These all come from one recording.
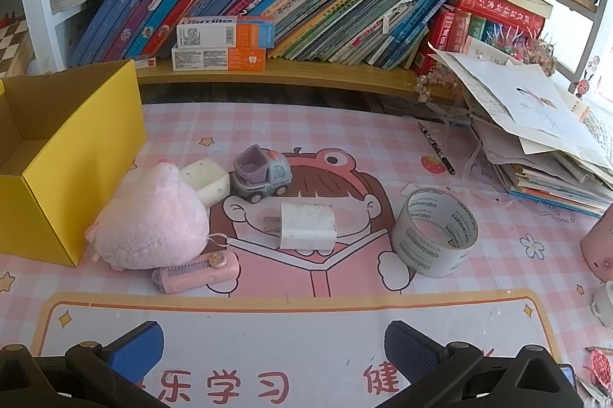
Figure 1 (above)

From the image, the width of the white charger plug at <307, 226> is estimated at 50 mm.
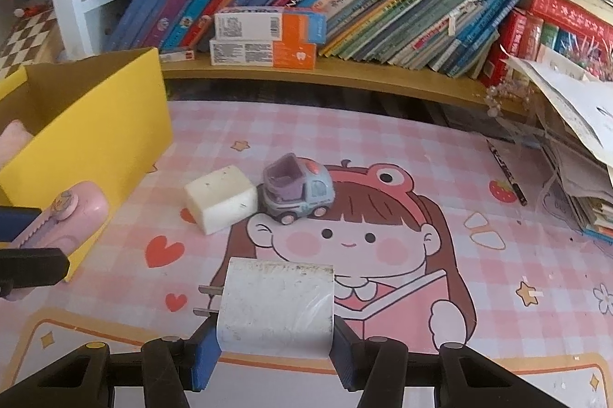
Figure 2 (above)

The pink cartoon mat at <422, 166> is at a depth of 349 mm.
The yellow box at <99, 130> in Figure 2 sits 254 mm from the camera.
